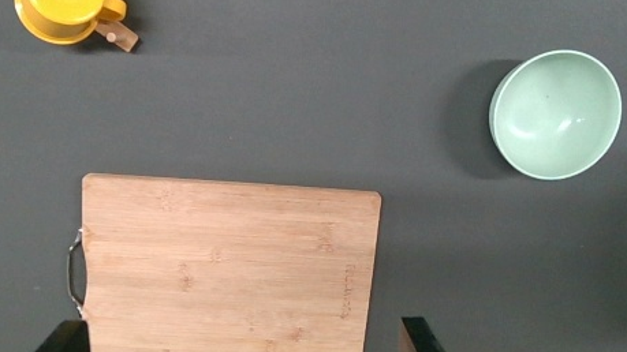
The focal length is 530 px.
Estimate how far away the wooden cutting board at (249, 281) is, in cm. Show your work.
True span ~ 32.2 cm
Edges: (88, 271), (369, 289)
Apparent span = sqrt((369 - 88)**2 + (289 - 271)**2) = 282 px
Depth = focal length * true span / apparent span = 530 * 32.2 / 282 = 60.5 cm
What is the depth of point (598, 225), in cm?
62.0
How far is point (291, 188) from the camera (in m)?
0.589
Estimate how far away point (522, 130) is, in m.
0.583
